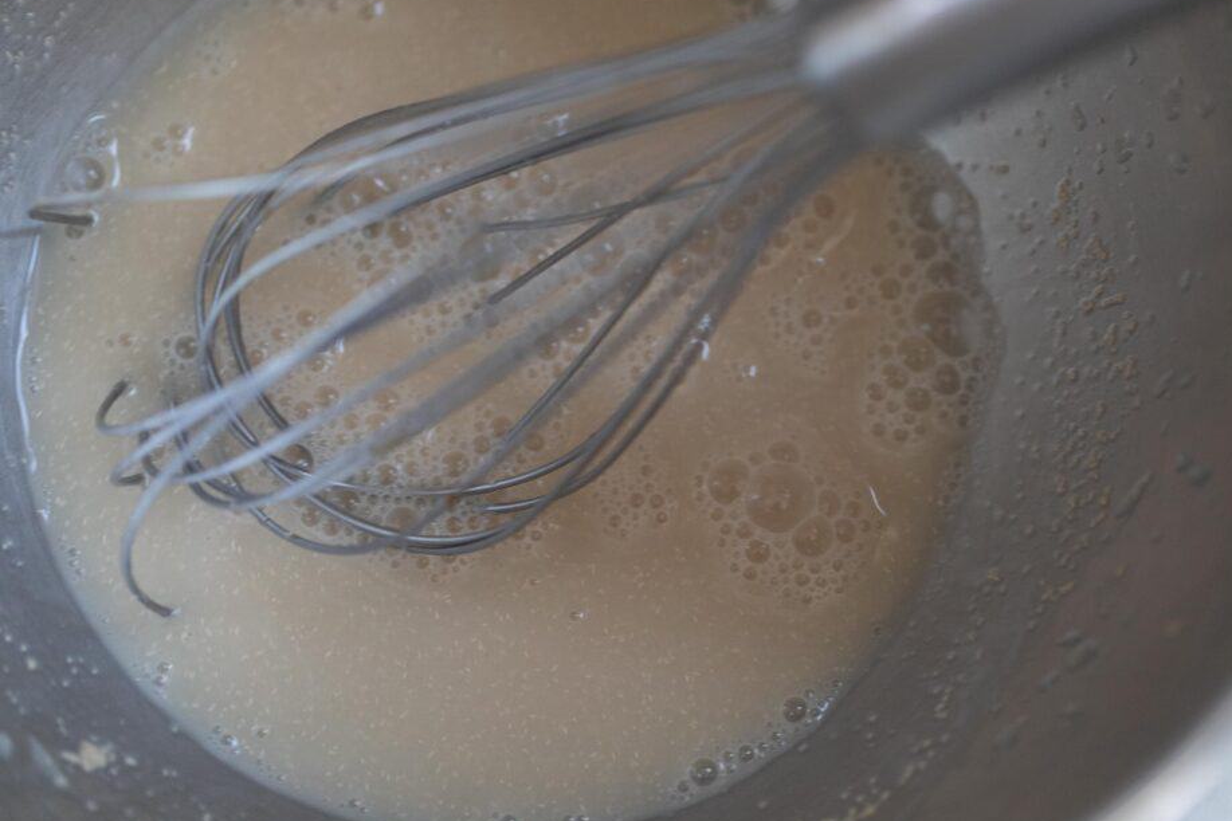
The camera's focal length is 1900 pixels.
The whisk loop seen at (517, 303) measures 0.06 meters across.
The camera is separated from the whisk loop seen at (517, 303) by 0.30 meters.
